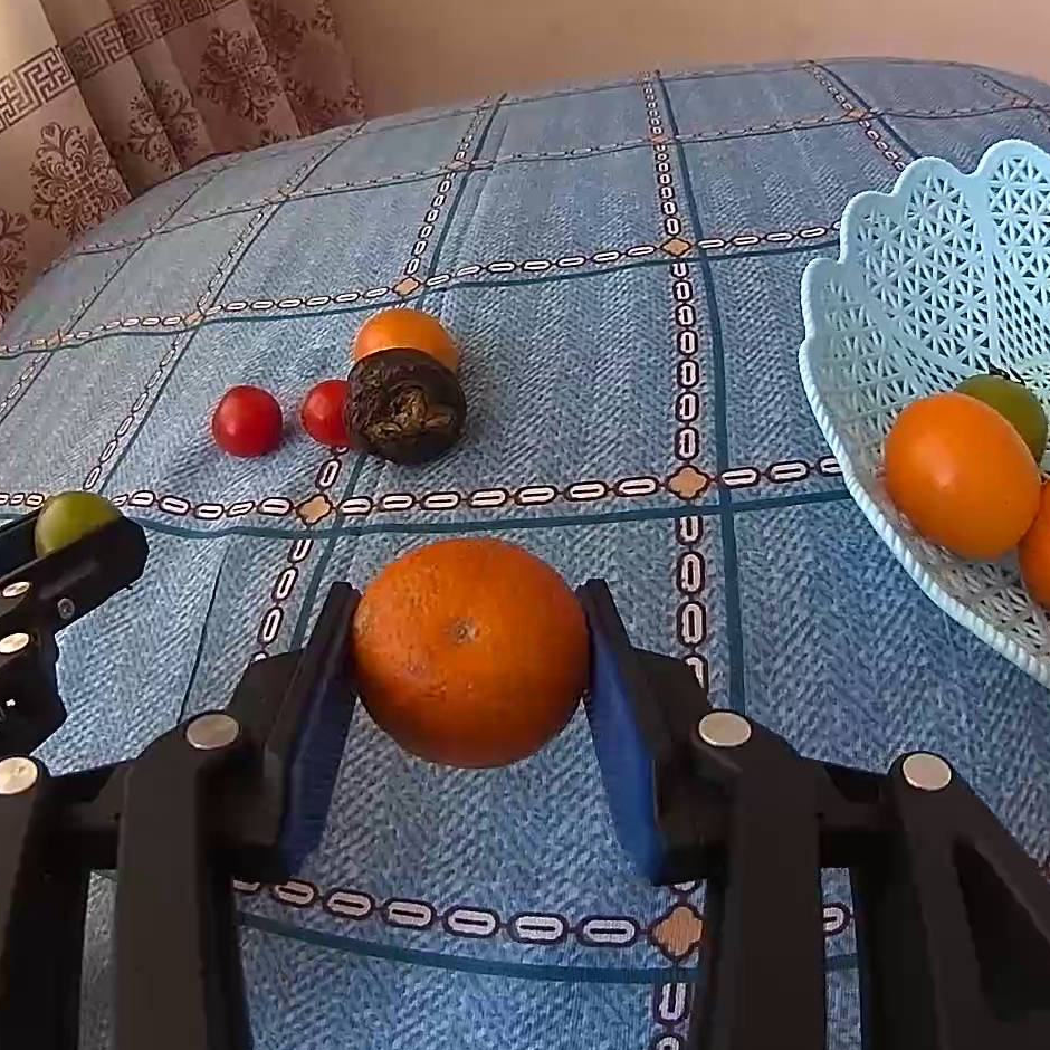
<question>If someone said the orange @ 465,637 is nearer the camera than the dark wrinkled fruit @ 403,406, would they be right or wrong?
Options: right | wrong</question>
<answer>right</answer>
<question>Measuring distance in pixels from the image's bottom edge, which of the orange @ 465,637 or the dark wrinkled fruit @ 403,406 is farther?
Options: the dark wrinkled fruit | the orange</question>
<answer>the dark wrinkled fruit</answer>
